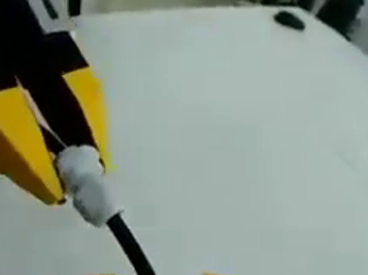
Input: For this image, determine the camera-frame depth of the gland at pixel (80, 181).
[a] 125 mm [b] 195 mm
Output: a
